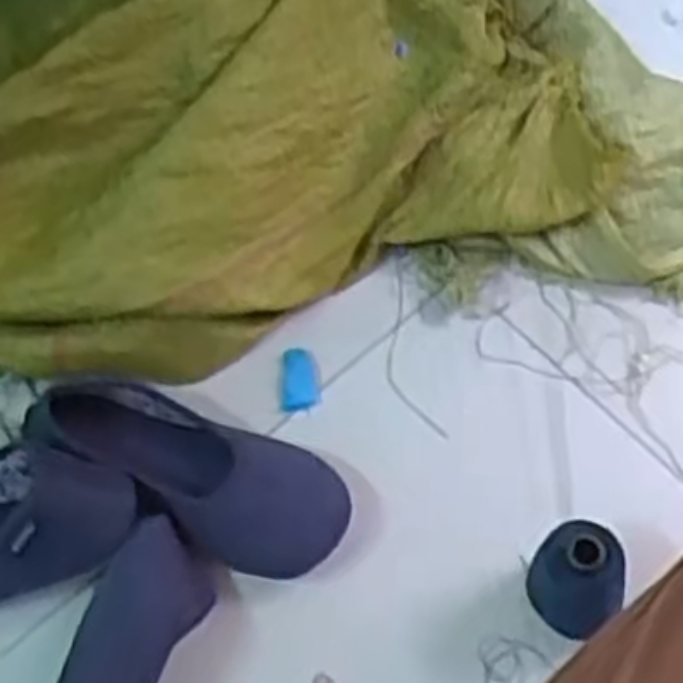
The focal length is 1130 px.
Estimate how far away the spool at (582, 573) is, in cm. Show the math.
Edges: (575, 519), (575, 641)
Actual size across the view ~ 8.1 cm
Size in the image = 641 - 519 = 122 px
Depth = focal length * actual size / size in the image = 1130 * 8.1 / 122 = 75.0 cm
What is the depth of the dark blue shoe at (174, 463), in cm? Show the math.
Edges: (28, 416), (344, 538)
Actual size across the view ~ 24.6 cm
Size in the image = sqrt((344 - 28)**2 + (538 - 416)**2) = 339 px
Depth = focal length * actual size / size in the image = 1130 * 24.6 / 339 = 82.0 cm
